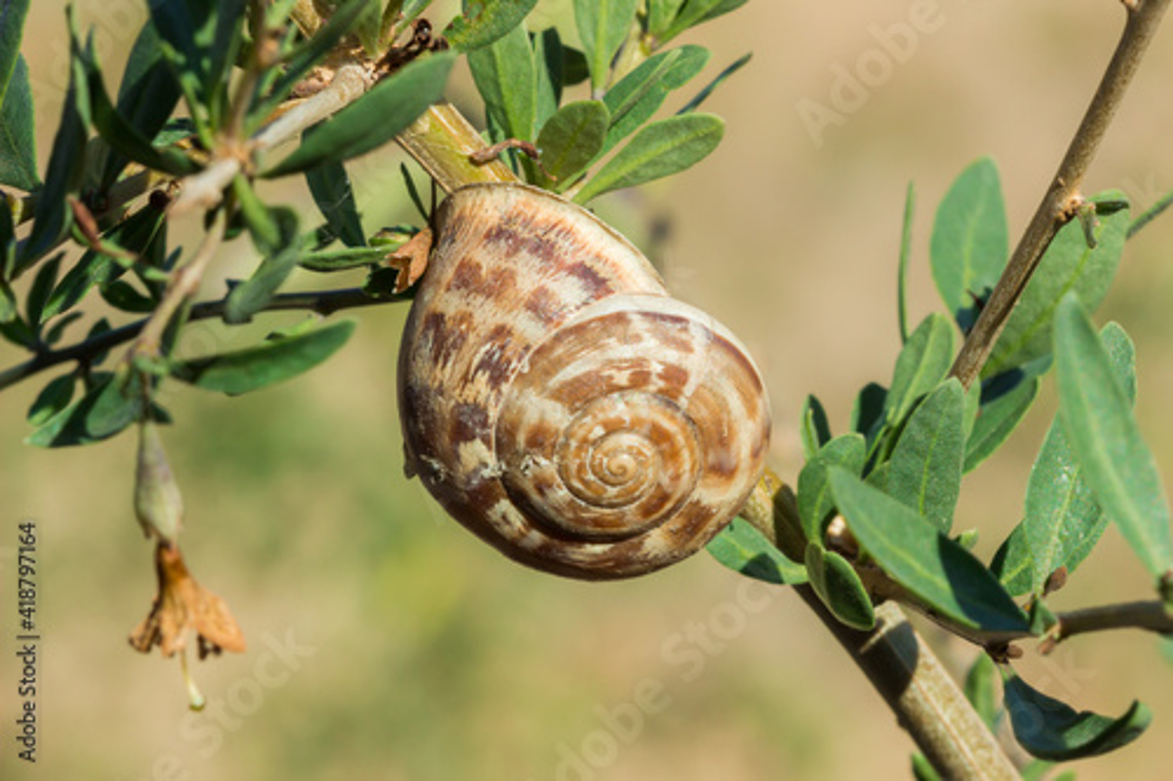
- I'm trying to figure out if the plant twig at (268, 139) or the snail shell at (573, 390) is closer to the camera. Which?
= plant twig
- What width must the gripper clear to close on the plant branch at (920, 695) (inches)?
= 0.2
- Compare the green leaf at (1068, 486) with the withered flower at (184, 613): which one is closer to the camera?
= withered flower
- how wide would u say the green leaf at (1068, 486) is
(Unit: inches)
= 0.2
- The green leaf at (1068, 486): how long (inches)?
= 0.8
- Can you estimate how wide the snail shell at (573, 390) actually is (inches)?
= 1.0
